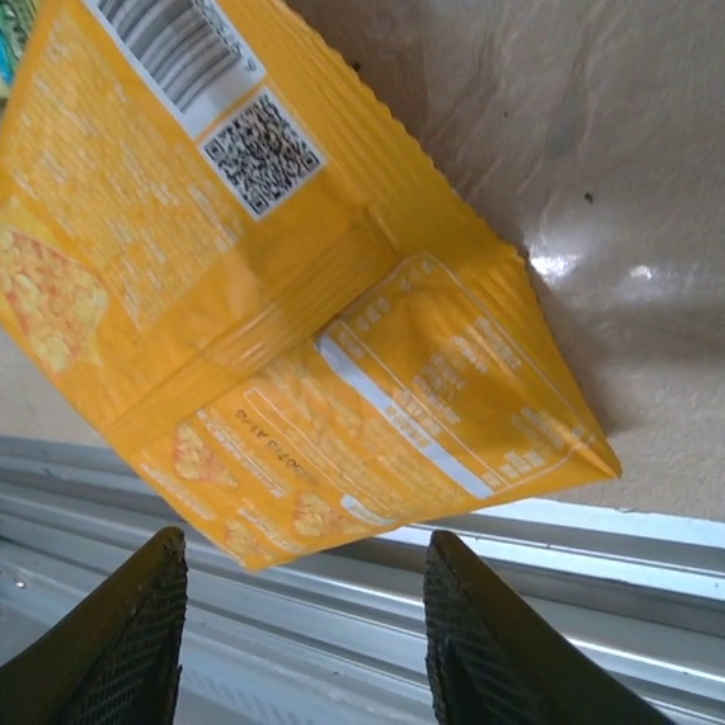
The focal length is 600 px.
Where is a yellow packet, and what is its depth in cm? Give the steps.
Location: (224, 249)
Opposite edges: (32, 37), (459, 512)
Apparent size = sqrt((459 - 32)**2 + (512 - 37)**2) = 639 px
Real size ~ 12.0 cm
Depth = focal length * real size / apparent size = 600 * 12.0 / 639 = 11.3 cm
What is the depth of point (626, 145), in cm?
8.9
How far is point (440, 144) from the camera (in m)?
0.103
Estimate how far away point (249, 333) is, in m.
0.114
